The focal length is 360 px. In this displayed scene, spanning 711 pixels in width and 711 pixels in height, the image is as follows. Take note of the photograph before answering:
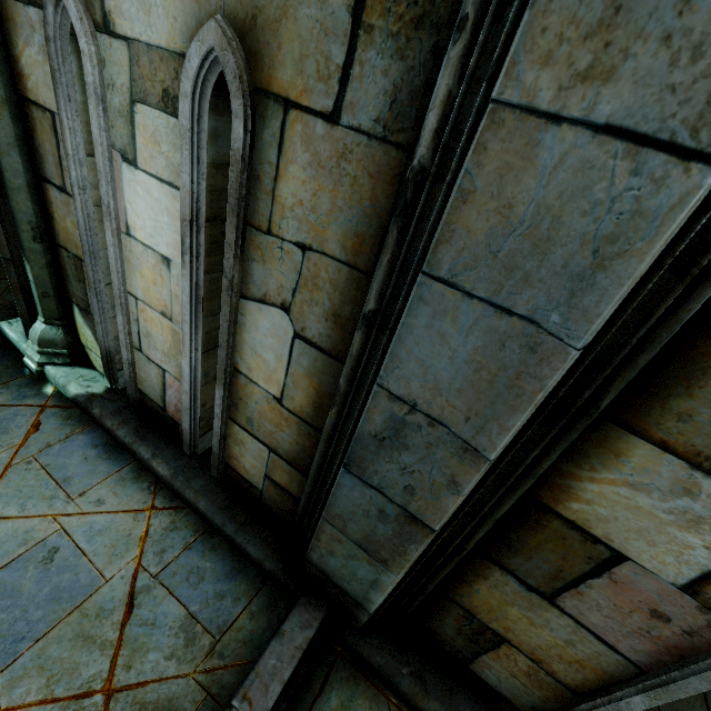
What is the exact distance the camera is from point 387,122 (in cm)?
112

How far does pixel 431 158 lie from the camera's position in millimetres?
1078

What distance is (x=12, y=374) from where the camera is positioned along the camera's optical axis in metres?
3.01

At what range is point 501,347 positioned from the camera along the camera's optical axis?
1011 millimetres

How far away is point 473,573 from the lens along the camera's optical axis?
170 cm

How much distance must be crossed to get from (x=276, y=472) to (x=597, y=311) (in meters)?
1.97

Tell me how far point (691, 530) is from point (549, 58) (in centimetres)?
140

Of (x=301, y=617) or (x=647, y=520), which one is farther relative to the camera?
(x=301, y=617)

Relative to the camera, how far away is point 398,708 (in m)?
1.99

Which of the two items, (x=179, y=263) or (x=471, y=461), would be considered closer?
(x=471, y=461)

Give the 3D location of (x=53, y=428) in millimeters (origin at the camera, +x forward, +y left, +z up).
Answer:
(2732, 2318, -559)

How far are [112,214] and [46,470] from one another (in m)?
1.83

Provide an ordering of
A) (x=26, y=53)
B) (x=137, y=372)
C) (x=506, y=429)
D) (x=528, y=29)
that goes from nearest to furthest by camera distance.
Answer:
(x=528, y=29) < (x=506, y=429) < (x=26, y=53) < (x=137, y=372)

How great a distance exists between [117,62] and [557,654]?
3.35 meters

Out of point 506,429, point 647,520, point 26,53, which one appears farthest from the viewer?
point 26,53

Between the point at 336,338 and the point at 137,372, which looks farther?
the point at 137,372

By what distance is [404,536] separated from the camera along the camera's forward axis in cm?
155

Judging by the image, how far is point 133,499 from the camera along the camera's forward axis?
248 cm

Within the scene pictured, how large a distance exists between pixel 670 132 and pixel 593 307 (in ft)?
1.18

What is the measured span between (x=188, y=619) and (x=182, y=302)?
5.96ft

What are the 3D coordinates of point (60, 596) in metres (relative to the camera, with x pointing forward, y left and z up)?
(1.98, 1.64, -1.34)

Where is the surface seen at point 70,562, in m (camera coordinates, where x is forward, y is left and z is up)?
(2.11, 1.69, -1.23)

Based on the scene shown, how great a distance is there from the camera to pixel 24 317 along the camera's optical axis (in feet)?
9.86
